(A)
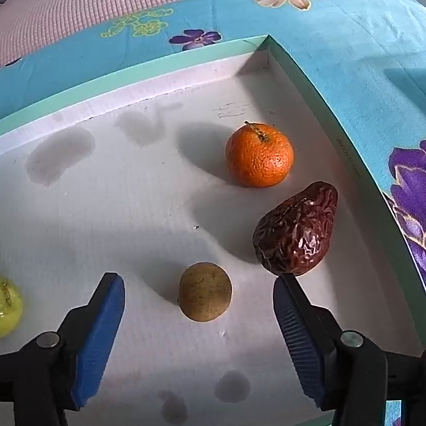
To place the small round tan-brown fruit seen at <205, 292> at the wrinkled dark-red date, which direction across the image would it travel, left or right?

right

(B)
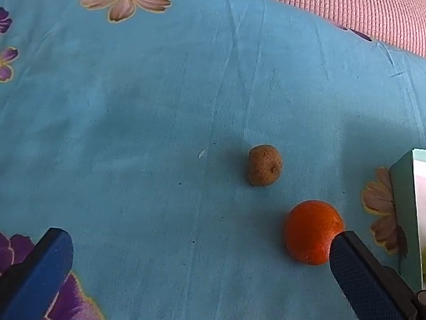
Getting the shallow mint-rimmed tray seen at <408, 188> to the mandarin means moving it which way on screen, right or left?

left

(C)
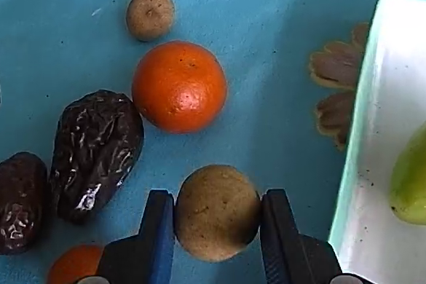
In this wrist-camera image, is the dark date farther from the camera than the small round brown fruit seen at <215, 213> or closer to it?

farther

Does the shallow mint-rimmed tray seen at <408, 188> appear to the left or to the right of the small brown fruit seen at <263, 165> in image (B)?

right

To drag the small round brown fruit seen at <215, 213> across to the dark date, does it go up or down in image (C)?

up

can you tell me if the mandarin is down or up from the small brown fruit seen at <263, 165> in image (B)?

down

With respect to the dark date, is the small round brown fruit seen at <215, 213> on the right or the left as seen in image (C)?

right

